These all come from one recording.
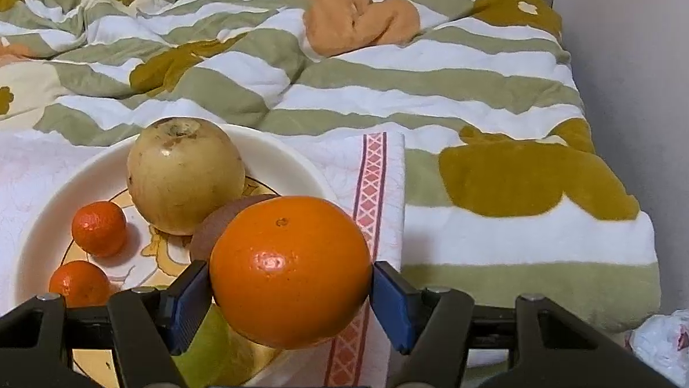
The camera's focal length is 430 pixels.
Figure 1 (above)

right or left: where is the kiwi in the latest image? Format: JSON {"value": "left"}
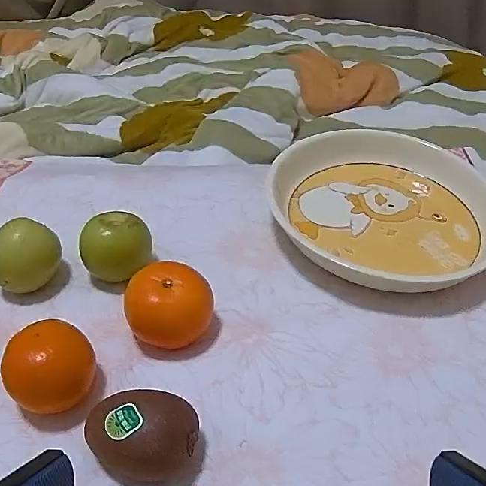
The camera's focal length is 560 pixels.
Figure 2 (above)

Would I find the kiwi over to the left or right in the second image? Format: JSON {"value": "left"}
